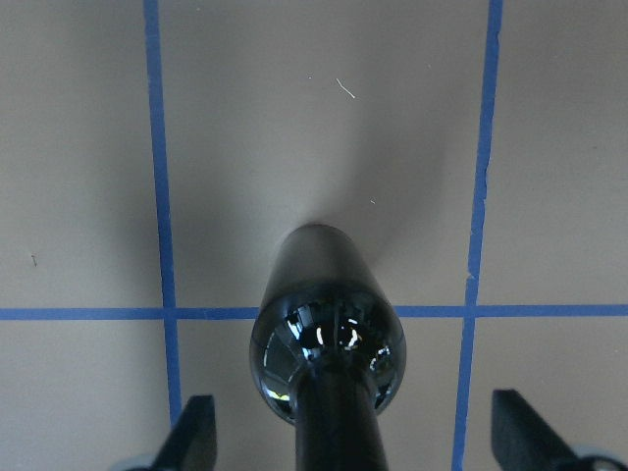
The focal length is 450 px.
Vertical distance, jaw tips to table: 19.9cm
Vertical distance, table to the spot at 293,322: 16.1cm
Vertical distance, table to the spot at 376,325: 15.9cm
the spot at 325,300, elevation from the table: 15.6cm
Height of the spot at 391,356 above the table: 16.2cm
